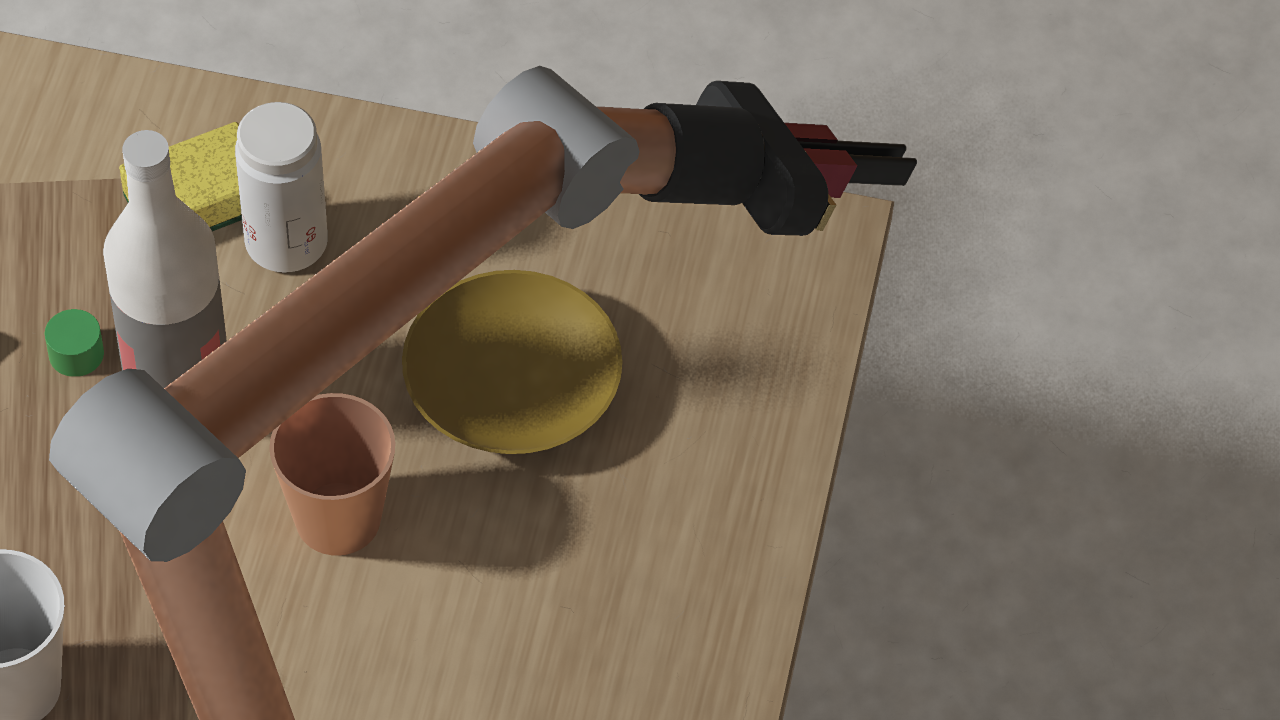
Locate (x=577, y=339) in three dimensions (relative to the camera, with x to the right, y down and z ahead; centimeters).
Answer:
(-4.6, -1.5, 268.1)

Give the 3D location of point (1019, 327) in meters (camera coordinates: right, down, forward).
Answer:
(0.391, -0.033, 3.776)

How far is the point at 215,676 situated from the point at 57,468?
0.22 meters

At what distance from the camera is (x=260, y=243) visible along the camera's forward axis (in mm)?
2689

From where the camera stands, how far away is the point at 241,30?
12.988 feet

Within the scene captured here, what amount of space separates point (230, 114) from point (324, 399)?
13.54 inches

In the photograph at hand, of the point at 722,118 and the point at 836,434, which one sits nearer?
the point at 722,118

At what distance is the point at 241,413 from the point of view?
1.89 meters

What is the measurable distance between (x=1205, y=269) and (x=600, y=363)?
4.322 ft

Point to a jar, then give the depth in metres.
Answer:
(281, 187), 2.624 metres

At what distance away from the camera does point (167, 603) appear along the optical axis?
195.6cm

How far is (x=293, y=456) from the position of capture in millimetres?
2567

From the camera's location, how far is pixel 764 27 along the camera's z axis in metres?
3.98

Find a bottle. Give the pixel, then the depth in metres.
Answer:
(161, 270), 2.470 metres

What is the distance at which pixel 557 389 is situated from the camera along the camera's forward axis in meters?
2.67

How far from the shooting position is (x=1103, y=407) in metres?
3.73

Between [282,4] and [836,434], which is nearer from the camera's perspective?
[836,434]

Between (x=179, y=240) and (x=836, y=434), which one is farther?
(x=836, y=434)

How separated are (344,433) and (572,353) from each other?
198mm
